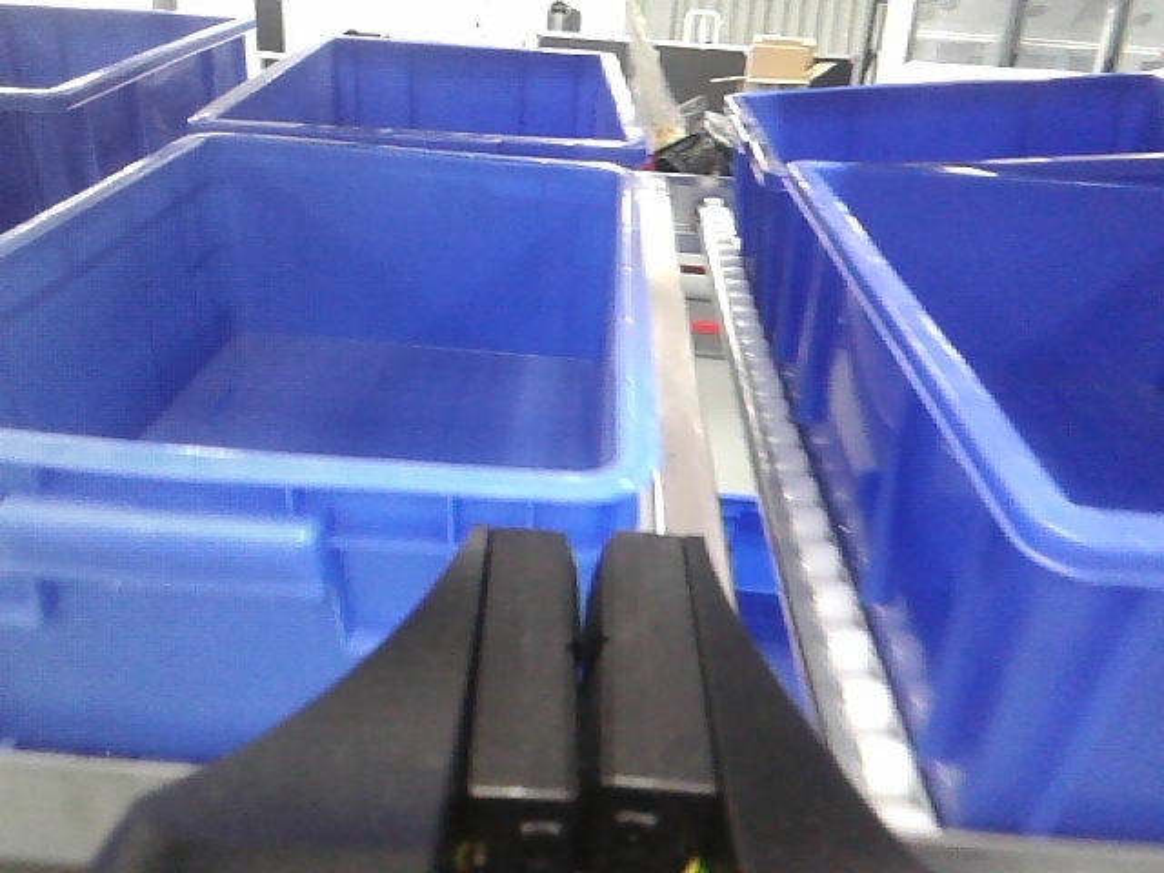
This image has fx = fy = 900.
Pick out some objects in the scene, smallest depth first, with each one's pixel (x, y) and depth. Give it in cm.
1. blue plastic bin: [257, 395]; 65.2 cm
2. blue plastic bin: [983, 371]; 75.8 cm
3. blue plastic bin: [86, 95]; 77.0 cm
4. blue plastic bin: [1108, 113]; 101.7 cm
5. blue plastic bin: [544, 102]; 111.8 cm

